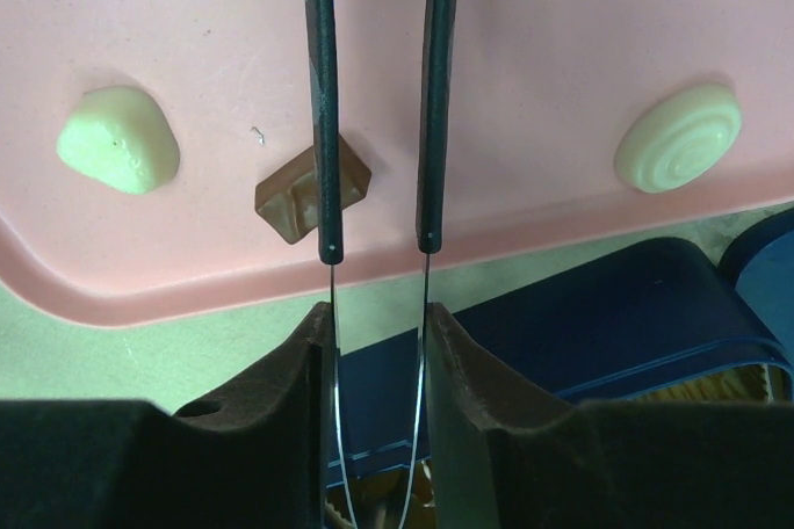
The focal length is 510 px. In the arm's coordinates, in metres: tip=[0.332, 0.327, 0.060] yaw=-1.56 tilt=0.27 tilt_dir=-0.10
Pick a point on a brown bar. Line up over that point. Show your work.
Brown bar: pixel (288, 189)
Going straight down, the gripper lands at: (377, 230)
Offset right in the picture ≈ -0.028 m
Offset up in the picture ≈ 0.025 m
Picture right, in the arm's axes = (cos(yaw), sin(yaw)) = (cos(-1.56), sin(-1.56)) = (0.011, -1.000)
Picture up, in the arm's axes = (-sin(yaw), cos(yaw)) = (1.000, 0.011)
Move = offset right * picture right + offset up * picture up = -0.028 * (0.011, -1.000) + 0.025 * (1.000, 0.011) = (0.025, 0.028) m
Target = tip + move = (0.332, 0.327) + (0.025, 0.028) = (0.357, 0.355) m
Length of the move = sqrt(0.025^2 + 0.028^2) = 0.038 m
Lined up before the move (within 0.02 m)? 0.038 >= 0.02, so no
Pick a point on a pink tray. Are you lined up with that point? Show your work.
Pink tray: pixel (583, 44)
Going straight down, the gripper lands at: (377, 230)
Offset right in the picture ≈ 0.061 m
Offset up in the picture ≈ 0.065 m
Picture right, in the arm's axes = (cos(yaw), sin(yaw)) = (cos(-1.56), sin(-1.56)) = (0.011, -1.000)
Picture up, in the arm's axes = (-sin(yaw), cos(yaw)) = (1.000, 0.011)
Move = offset right * picture right + offset up * picture up = 0.061 * (0.011, -1.000) + 0.065 * (1.000, 0.011) = (0.066, -0.060) m
Target = tip + move = (0.332, 0.327) + (0.066, -0.060) = (0.398, 0.267) m
Length of the move = sqrt(0.066^2 + (-0.060)^2) = 0.089 m
Lined up (within 0.02 m)? 0.089 >= 0.02, so no
